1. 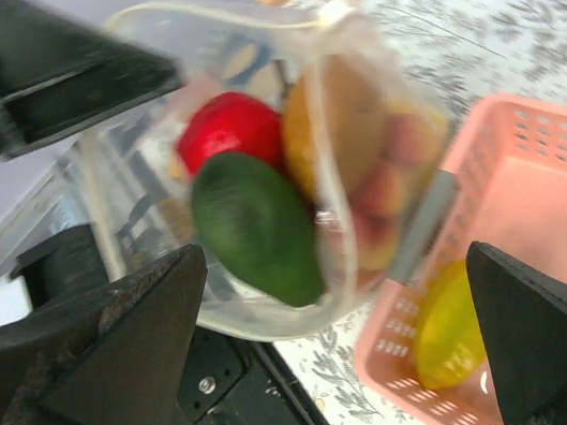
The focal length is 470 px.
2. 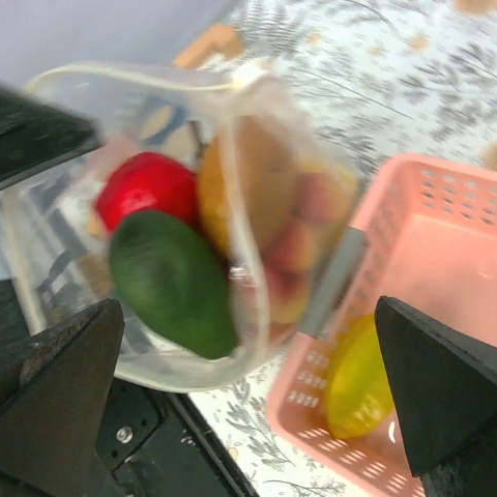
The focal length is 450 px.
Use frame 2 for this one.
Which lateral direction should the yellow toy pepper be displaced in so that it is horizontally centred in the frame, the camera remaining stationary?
Left
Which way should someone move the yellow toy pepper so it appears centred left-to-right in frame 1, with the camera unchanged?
Left
